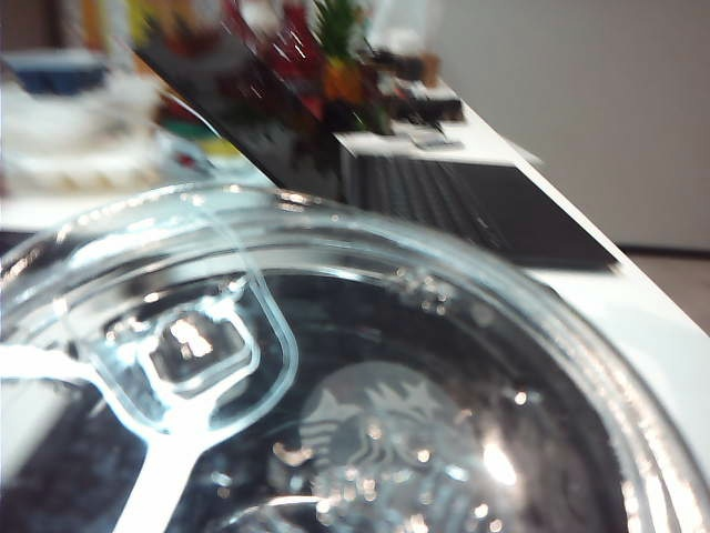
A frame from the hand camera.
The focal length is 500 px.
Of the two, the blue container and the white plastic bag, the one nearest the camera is the blue container.
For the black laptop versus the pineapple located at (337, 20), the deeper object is the pineapple.
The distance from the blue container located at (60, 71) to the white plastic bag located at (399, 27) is 1039mm.
